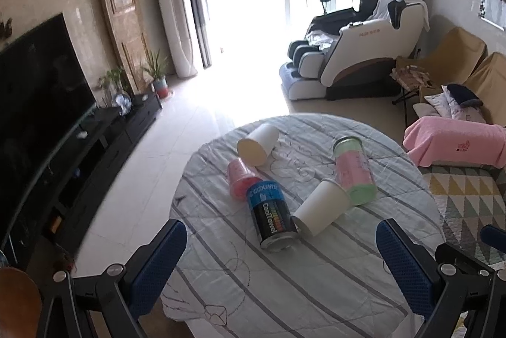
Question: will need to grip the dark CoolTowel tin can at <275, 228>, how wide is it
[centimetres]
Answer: 6 centimetres

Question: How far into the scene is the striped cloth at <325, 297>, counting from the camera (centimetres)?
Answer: 30 centimetres

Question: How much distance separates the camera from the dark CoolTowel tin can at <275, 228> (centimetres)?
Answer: 33 centimetres

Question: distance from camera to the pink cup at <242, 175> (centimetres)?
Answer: 41 centimetres

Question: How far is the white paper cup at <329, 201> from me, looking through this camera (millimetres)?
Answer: 367 millimetres

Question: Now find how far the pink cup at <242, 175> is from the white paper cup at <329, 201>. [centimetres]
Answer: 16 centimetres

